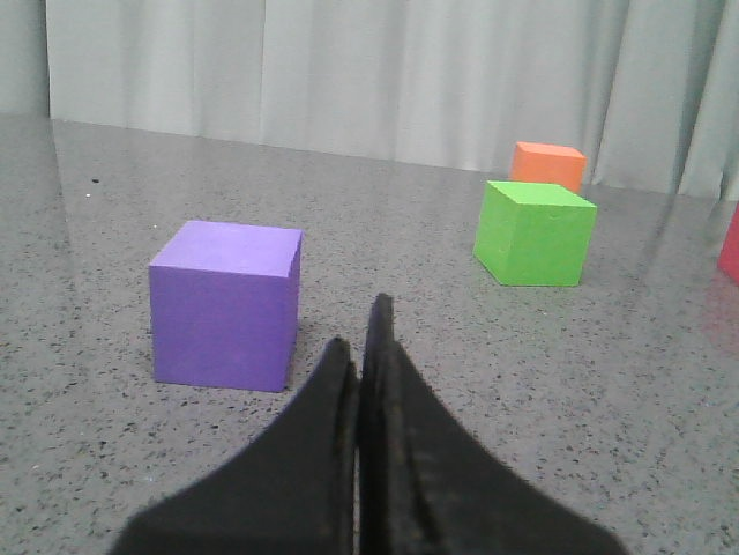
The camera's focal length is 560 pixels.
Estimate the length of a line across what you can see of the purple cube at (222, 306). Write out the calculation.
Actual span ≈ 8.1 cm
Edge pixels: (218, 386), (227, 223)
Span in the image = √((227 − 218)² + (386 − 223)²) = 163 px
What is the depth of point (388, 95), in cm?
72.8
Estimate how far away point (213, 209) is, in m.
0.50
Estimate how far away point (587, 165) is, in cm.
73.8
